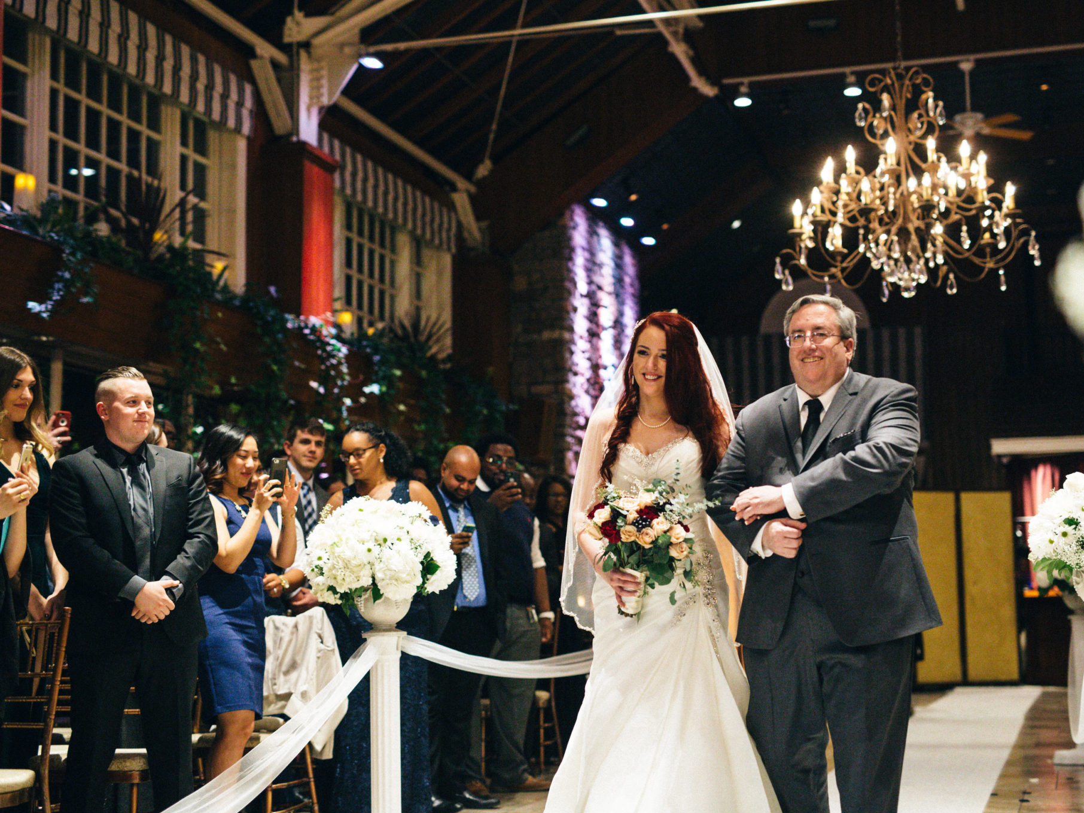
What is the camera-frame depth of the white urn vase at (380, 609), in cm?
395.9
